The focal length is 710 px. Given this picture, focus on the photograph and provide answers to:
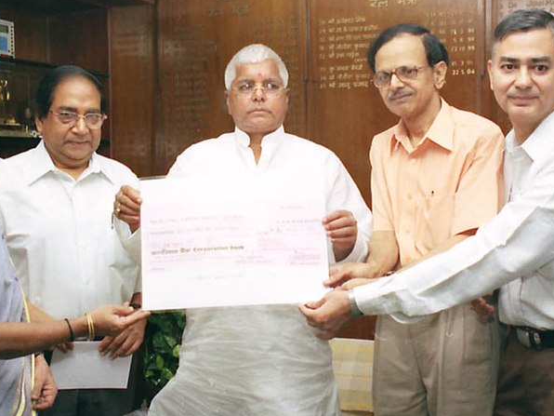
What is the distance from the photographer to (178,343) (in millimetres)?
2534

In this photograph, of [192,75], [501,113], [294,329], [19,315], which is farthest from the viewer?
[192,75]

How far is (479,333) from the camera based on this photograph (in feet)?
6.99

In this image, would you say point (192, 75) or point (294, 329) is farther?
point (192, 75)

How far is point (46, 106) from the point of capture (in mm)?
2311

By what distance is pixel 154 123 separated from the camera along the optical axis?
426 cm

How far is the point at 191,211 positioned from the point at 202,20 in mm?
2410

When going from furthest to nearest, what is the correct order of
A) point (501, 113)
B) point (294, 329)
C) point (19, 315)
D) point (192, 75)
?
point (192, 75) → point (501, 113) → point (294, 329) → point (19, 315)

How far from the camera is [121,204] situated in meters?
2.06

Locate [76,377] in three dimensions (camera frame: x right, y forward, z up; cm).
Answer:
(-64, 225, -54)

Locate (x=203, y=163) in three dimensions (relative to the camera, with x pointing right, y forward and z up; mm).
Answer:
(-247, 2357, 149)

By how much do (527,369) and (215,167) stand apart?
112cm

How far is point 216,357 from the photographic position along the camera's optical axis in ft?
7.22

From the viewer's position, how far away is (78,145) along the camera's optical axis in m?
2.31

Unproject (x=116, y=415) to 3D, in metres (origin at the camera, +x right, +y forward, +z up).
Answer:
(-0.53, 2.33, -0.69)

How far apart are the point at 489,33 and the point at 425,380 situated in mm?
1990

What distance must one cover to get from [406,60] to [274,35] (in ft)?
6.21

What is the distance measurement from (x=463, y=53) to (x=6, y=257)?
253 cm

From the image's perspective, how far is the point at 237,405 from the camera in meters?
2.18

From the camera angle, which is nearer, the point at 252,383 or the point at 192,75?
the point at 252,383

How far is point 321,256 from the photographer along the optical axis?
195 cm

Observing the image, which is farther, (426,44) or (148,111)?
(148,111)

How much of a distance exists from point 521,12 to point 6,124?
2708 millimetres
